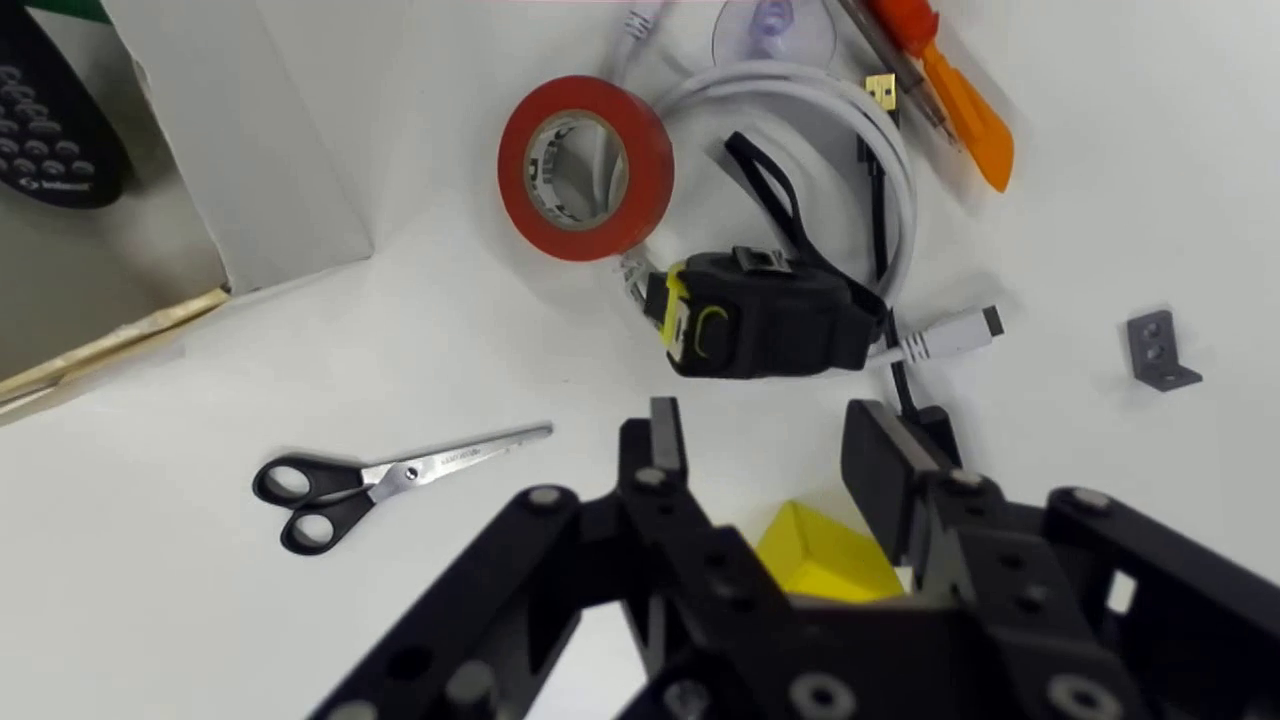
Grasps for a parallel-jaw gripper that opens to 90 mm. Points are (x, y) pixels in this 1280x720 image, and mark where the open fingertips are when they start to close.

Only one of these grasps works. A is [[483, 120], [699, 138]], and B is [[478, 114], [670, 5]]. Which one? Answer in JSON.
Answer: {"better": "A", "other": "slips"}

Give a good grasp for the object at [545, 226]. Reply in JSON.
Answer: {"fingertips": [[576, 51], [599, 278]]}

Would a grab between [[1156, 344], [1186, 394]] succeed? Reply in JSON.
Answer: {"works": true}

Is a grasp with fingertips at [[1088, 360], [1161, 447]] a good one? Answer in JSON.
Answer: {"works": false, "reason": "misses"}

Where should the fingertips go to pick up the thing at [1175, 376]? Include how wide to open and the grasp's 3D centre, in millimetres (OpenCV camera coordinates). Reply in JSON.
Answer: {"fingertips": [[1149, 347], [1175, 400]], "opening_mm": 26, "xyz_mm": [218, 6, 280]}

